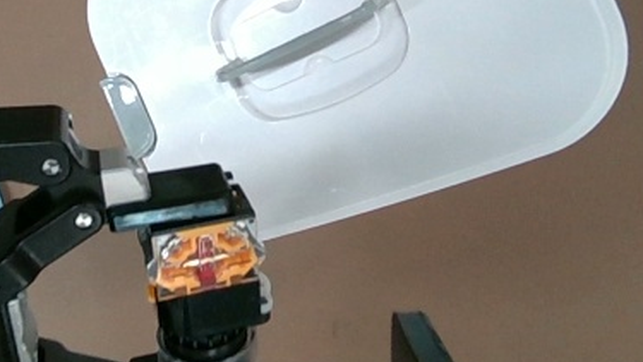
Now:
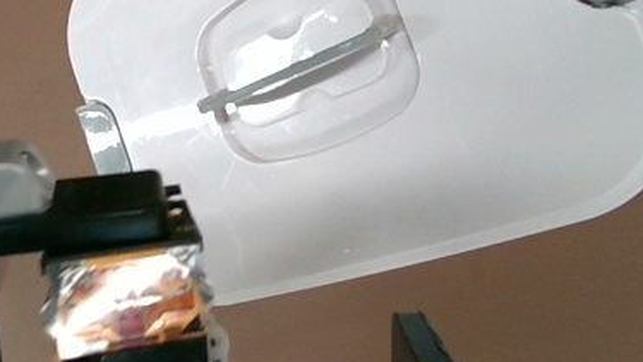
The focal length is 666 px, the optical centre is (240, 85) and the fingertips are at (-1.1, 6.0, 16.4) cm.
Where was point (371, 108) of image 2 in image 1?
[367, 70]
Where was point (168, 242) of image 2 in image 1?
[233, 217]
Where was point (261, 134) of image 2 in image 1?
[272, 96]
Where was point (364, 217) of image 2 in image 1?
[361, 162]
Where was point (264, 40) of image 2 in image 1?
[271, 14]
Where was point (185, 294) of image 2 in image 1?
[245, 252]
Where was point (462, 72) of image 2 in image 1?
[444, 36]
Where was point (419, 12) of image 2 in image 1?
out of view
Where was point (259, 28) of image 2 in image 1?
[266, 3]
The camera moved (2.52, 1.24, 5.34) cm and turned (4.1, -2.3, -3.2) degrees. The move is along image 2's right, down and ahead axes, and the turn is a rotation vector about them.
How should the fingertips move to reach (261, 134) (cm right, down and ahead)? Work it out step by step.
Same point in image 1: (272, 96)
Lens distortion: small
With the camera's turn undone = (272, 96) rotated by (-4.1, 2.3, 3.2) degrees = (297, 146)
Shift in x = 297 − 261 = 36 px
Pixels from centre = 297 − 240 = 57 px
Depth = (focal length × move right − pixels from centre × move ahead) ÷ shift = (666 × 2.52 − 57 × 5.34) ÷ 36 = (1678.32 − 304.38) ÷ 36 = 1373.94 ÷ 36 = 38.2 cm
Right of the camera = (x − centre x) × depth ÷ focal length = (261 − 240) × 38.2 ÷ 666 = 1.2 cm
Down from the camera = (y − centre y) × depth ÷ focal length = (134 − 85) × 38.2 ÷ 666 = 2.8 cm
Offset = (right, down, depth) − fingertips = (1.2, 2.8, 38.2) − (-1.1, 6.0, 16.4) = (2.3, -3.2, 21.8) cm
Would closing now pinch that exact spot? no
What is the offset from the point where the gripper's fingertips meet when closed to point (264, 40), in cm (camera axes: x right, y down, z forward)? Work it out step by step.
Same point in image 1: (271, 14)
Lens distortion: small
With the camera's turn undone = (271, 14) rotated by (-4.1, 2.3, 3.2) degrees = (300, 64)
Shift in x = 300 − 264 = 36 px
Pixels from centre = 300 − 240 = 60 px
Depth = (focal length × move right − pixels from centre × move ahead) ÷ shift = (666 × 2.52 − 60 × 5.34) ÷ 36 = (1678.32 − 320.4) ÷ 36 = 1357.92 ÷ 36 = 37.7 cm
Right of the camera = (x − centre x) × depth ÷ focal length = (264 − 240) × 37.7 ÷ 666 = 1.4 cm
Down from the camera = (y − centre y) × depth ÷ focal length = (40 − 85) × 37.7 ÷ 666 = -2.5 cm
Offset = (right, down, depth) − fingertips = (1.4, -2.5, 37.7) − (-1.1, 6.0, 16.4) = (2.5, -8.5, 21.3) cm
Would closing now pinch that exact spot? no
